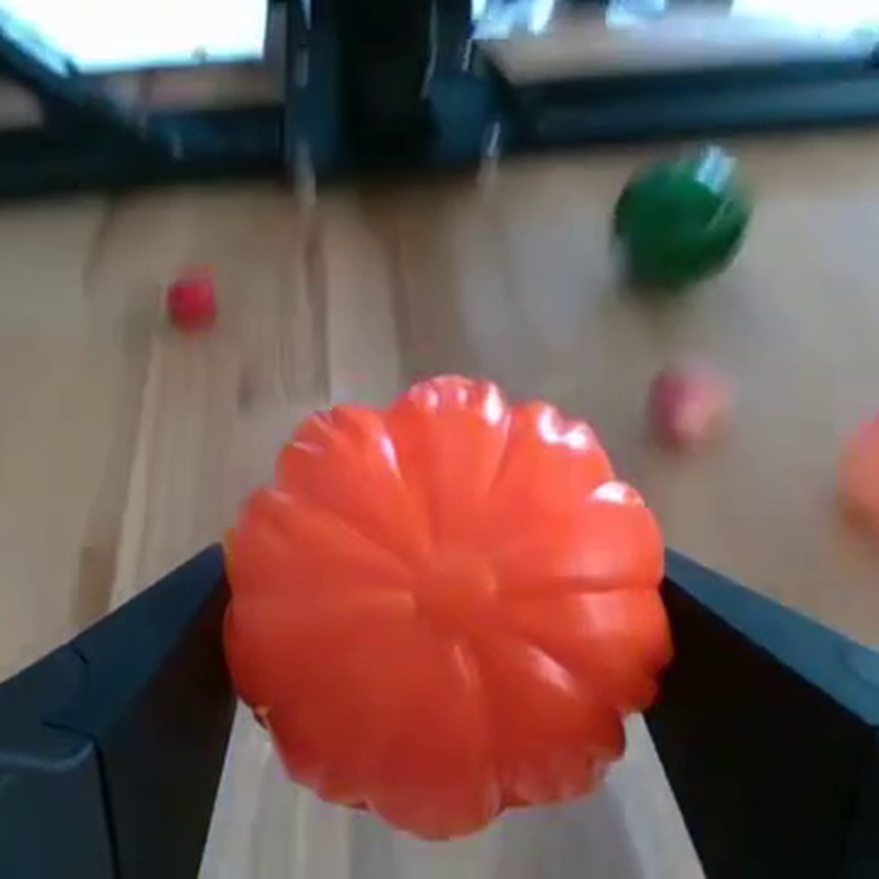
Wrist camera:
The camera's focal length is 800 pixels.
The orange pumpkin-shaped fruit at <452, 638> is how far from the camera, in centimeters? 8.1 centimetres
I'd like to know the width of the orange pumpkin-shaped fruit at <452, 638>. Answer in centimeters. 4.9 centimetres
